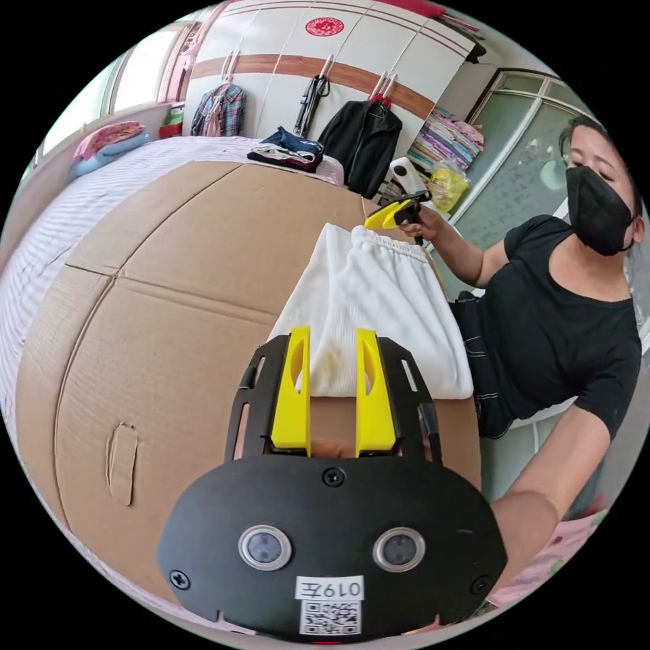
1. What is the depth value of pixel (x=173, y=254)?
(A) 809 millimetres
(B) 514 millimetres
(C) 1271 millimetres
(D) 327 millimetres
D
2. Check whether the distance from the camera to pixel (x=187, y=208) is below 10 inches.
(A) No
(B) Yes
A
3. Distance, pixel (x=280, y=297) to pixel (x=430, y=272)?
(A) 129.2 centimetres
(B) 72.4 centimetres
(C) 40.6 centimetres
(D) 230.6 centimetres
C
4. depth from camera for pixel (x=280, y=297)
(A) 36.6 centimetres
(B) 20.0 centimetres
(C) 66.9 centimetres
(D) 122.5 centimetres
A
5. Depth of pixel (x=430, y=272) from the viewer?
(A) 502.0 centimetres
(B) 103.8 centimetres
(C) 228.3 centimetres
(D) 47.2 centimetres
D
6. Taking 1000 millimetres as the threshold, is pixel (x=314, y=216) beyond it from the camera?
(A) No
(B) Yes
A
